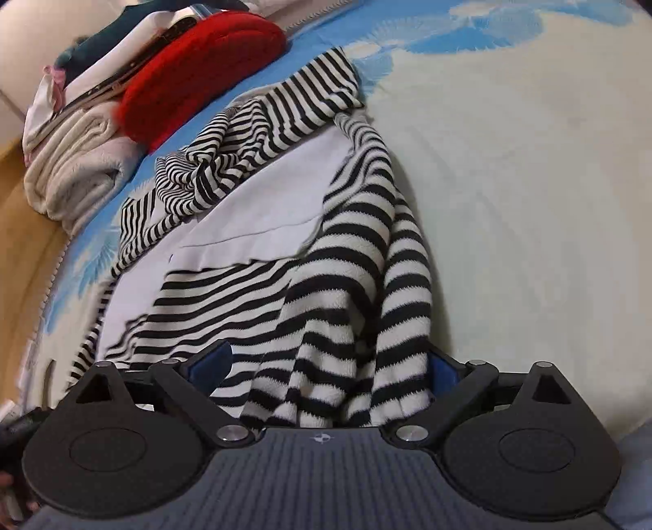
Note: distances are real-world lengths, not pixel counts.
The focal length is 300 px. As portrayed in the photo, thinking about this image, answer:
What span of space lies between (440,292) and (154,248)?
0.406 metres

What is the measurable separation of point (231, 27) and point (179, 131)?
0.380 m

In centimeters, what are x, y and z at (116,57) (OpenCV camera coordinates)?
(-71.3, -75.5, 65.8)

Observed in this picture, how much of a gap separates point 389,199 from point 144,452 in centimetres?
18.2

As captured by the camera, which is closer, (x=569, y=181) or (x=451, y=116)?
(x=569, y=181)

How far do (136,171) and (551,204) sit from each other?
1.162 m

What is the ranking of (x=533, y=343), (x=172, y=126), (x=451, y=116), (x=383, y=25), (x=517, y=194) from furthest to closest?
(x=172, y=126)
(x=383, y=25)
(x=451, y=116)
(x=517, y=194)
(x=533, y=343)

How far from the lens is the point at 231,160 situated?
0.375 meters

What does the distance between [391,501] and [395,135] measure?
0.323m

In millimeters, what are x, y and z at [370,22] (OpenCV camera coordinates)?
(125, -674, 593)

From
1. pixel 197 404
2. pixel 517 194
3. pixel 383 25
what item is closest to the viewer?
pixel 197 404

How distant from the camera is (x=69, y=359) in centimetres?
49.5

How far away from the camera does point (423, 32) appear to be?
42.7cm

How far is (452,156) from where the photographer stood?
24.5 centimetres

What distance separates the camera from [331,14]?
0.813m

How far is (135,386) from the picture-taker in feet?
0.249

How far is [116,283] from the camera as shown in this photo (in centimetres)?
43.8

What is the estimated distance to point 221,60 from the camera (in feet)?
2.330

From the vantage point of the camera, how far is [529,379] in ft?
0.240

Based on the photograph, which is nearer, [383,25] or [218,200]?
[218,200]

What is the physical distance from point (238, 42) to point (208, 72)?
5.24 inches

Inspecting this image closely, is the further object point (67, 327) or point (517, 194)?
point (67, 327)

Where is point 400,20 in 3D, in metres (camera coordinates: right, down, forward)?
(0.185, -0.610, 0.516)
